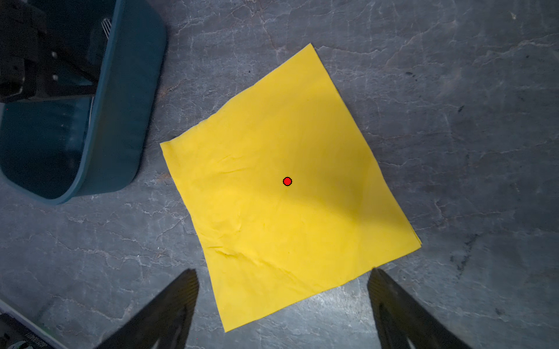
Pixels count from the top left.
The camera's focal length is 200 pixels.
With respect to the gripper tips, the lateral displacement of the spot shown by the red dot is 8 mm to the right.
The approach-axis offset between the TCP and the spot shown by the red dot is 104 mm.
